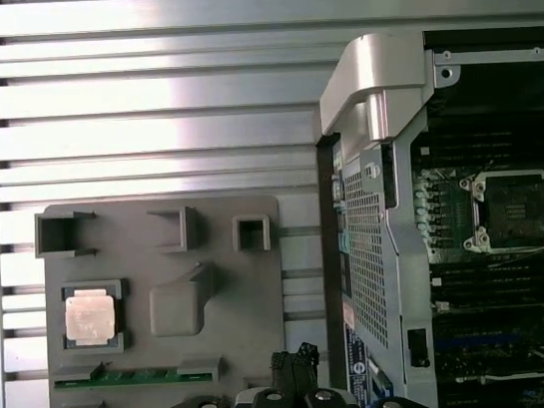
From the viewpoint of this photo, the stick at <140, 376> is 342mm away.
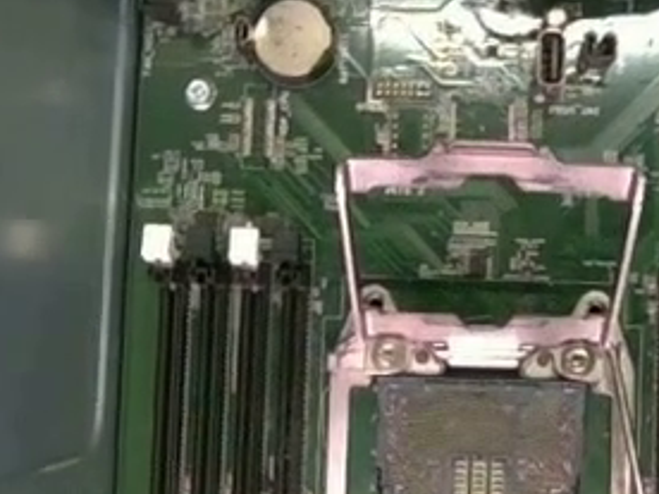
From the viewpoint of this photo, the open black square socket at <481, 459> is 231mm away.
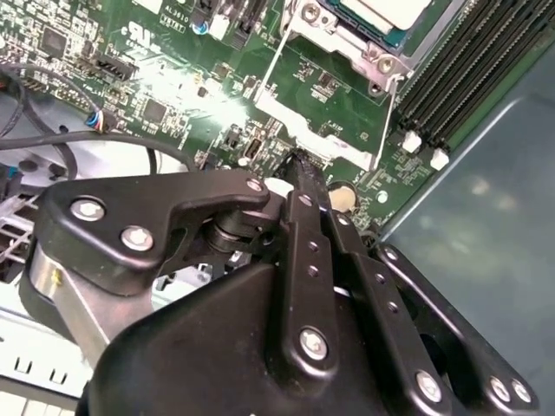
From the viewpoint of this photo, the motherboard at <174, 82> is 187mm away.
